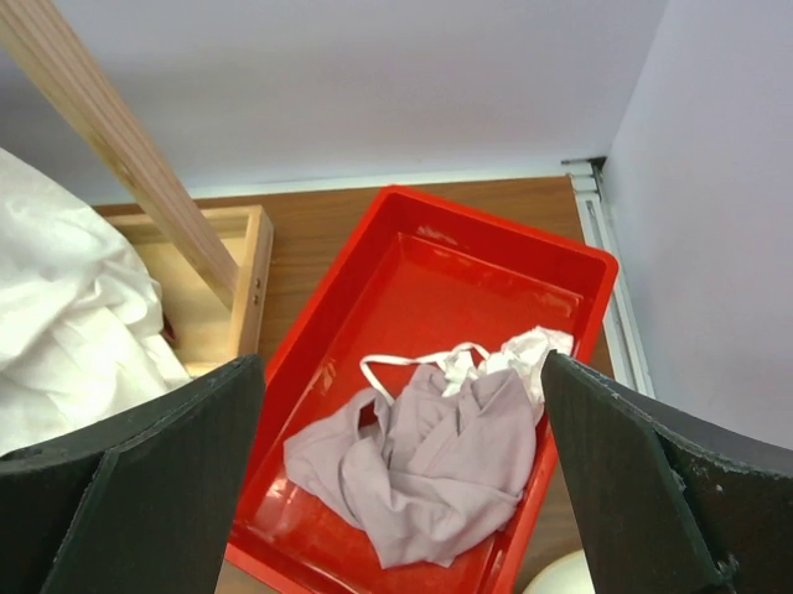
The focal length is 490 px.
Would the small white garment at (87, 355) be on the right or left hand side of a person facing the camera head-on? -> Right
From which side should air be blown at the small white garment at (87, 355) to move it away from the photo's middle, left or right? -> Right
